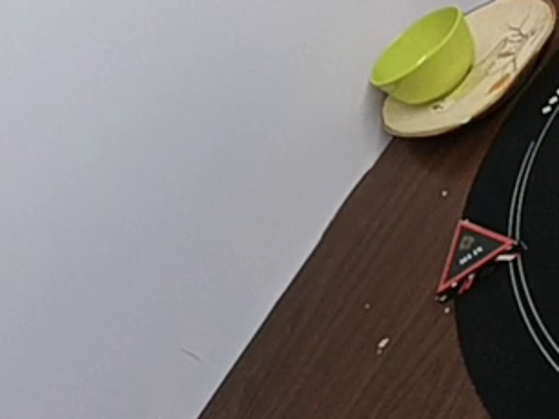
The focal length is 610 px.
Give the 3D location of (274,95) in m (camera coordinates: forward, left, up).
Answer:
(0.577, 0.006, 0.108)

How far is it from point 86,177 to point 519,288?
0.359 m

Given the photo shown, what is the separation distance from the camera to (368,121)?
0.620 meters

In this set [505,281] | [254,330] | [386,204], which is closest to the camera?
[505,281]

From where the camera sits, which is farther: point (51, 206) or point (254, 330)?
point (254, 330)

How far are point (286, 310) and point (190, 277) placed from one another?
0.307 ft

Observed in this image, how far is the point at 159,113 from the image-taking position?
53.4 cm

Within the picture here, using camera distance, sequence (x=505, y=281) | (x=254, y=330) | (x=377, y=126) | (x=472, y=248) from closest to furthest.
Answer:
1. (x=505, y=281)
2. (x=472, y=248)
3. (x=254, y=330)
4. (x=377, y=126)

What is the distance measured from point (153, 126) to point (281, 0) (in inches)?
6.84

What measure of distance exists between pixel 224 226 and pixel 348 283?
0.130 m

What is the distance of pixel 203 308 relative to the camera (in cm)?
56.1

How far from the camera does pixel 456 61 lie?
0.537 meters

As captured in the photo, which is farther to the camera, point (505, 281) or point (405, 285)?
point (405, 285)

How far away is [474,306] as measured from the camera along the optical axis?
0.373 metres

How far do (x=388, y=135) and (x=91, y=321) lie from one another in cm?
34.7

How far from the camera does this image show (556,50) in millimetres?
493

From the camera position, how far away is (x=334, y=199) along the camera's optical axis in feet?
2.000

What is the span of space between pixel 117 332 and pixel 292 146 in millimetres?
237

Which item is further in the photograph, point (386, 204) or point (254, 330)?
point (254, 330)

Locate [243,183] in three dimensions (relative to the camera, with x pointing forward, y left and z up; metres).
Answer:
(0.570, 0.034, 0.024)

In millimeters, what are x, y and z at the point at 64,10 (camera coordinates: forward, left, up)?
(492, 186, 173)

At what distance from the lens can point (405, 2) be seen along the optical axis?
629mm

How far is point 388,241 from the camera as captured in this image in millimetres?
505
